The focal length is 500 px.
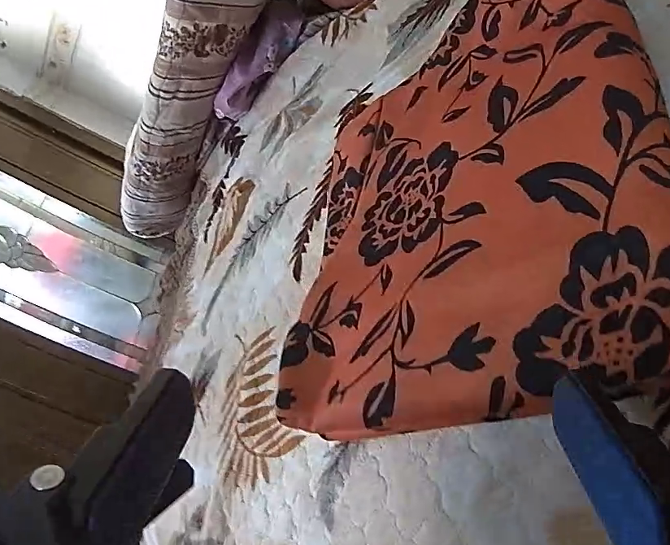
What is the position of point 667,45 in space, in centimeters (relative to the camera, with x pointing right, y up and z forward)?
(17.7, 11.9, 20.4)

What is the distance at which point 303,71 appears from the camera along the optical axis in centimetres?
69.5

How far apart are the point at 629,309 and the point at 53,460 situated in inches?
48.08

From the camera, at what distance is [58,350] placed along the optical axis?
108.3 centimetres

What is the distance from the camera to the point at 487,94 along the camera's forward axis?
0.25 m

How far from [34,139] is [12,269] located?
0.39 metres

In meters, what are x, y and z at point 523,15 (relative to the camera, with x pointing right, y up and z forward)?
(0.114, 0.156, 0.261)

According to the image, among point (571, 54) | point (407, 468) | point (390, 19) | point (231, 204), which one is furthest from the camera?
point (231, 204)

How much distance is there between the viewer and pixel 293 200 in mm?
559

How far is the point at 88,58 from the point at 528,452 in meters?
1.41

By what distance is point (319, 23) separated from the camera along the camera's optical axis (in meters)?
0.68

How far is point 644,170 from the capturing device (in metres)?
0.15

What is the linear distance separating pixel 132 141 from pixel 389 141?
0.71 m

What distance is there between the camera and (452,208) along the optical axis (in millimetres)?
244

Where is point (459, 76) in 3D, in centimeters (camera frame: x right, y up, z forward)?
(7.8, 12.3, 29.1)

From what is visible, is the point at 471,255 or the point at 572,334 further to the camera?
the point at 471,255

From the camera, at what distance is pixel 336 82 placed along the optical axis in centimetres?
59.8

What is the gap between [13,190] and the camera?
113.5cm

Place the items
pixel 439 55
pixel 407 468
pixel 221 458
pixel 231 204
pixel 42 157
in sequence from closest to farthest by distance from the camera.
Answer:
pixel 407 468 < pixel 439 55 < pixel 221 458 < pixel 231 204 < pixel 42 157

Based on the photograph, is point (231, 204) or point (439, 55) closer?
point (439, 55)

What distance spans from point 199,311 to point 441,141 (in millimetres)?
517

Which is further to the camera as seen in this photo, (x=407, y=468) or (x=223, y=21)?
(x=223, y=21)

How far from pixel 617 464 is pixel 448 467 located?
0.16 meters
